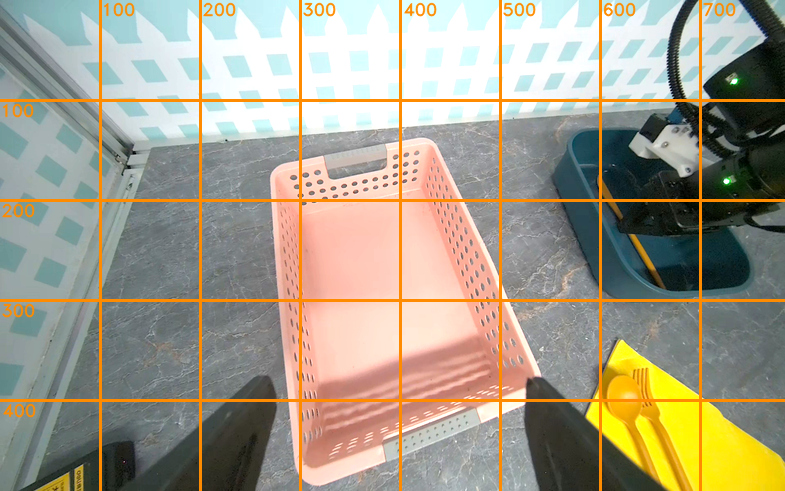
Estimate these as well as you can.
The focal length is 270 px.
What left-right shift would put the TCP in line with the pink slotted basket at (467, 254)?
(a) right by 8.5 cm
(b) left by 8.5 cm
a
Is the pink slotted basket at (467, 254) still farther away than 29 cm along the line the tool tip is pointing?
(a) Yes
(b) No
b
